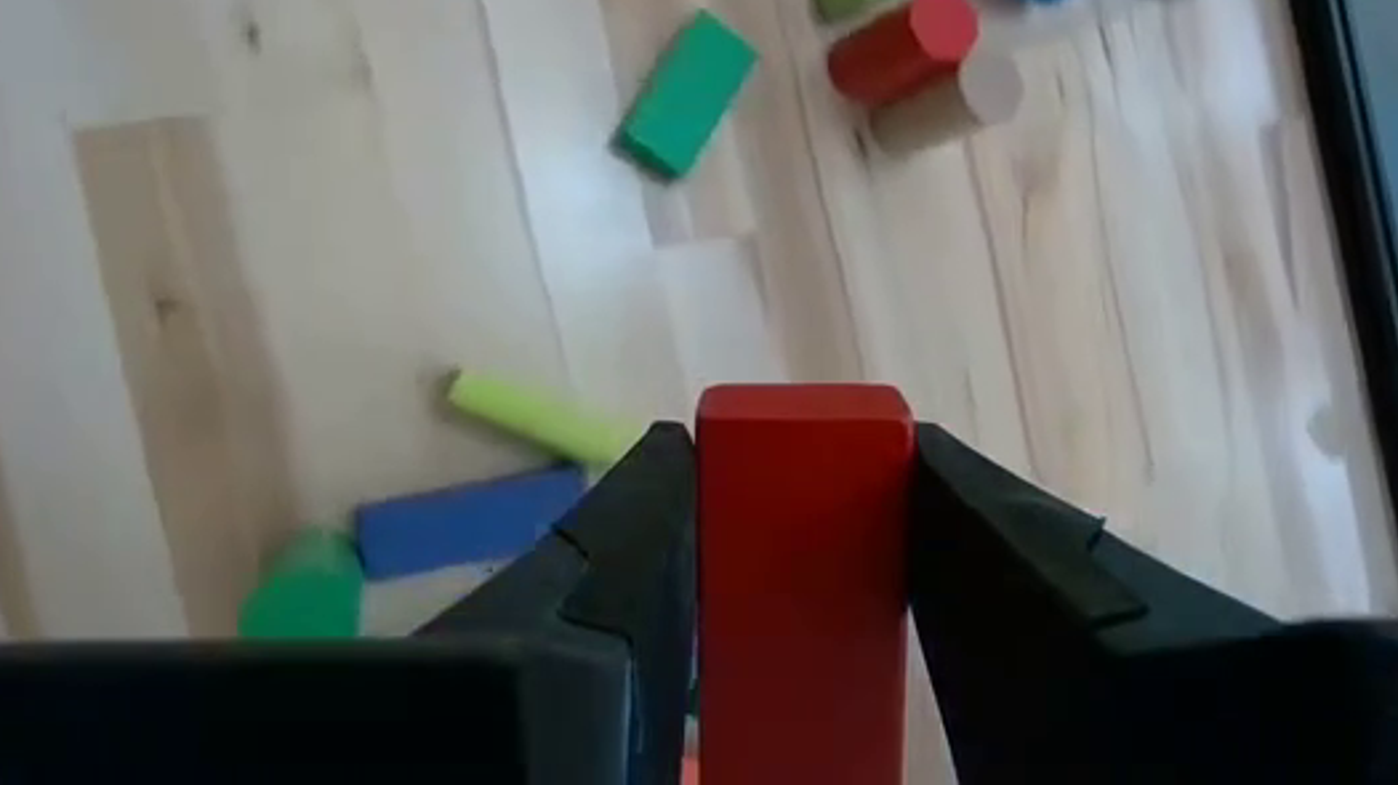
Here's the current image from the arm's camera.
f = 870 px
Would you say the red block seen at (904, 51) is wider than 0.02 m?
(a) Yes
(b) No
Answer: (a)
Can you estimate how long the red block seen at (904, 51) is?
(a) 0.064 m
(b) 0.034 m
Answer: (a)
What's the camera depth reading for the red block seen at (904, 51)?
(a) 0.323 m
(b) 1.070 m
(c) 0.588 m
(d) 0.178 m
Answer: (a)
